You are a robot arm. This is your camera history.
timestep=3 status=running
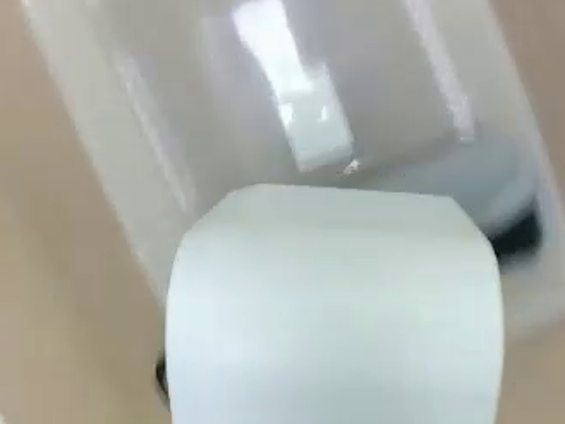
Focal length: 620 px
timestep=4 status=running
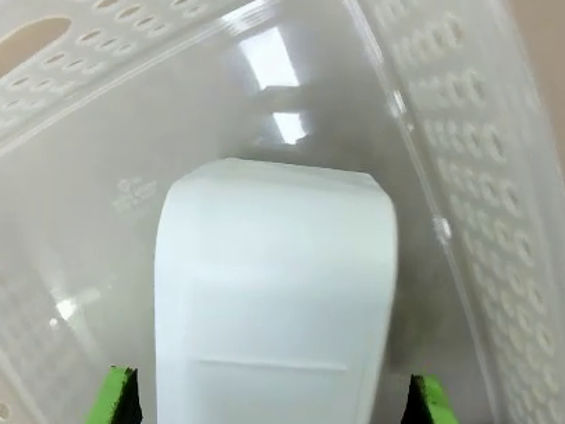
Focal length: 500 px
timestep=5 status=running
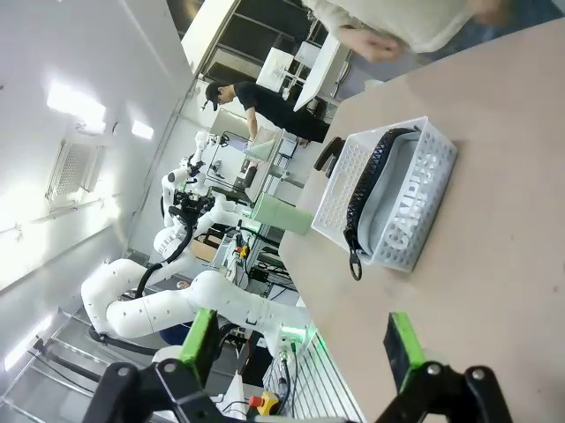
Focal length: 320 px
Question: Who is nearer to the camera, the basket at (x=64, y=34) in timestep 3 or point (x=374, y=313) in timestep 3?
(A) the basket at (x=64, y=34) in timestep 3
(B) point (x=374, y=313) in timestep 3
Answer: (B) point (x=374, y=313) in timestep 3

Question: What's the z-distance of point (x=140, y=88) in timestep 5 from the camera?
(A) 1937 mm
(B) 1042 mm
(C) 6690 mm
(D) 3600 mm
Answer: (D) 3600 mm

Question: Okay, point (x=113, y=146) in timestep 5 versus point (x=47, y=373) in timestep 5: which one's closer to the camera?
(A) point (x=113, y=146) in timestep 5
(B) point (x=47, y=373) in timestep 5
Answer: (B) point (x=47, y=373) in timestep 5

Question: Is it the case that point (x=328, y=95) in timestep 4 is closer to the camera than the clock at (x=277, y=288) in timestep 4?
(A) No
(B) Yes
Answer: (A) No

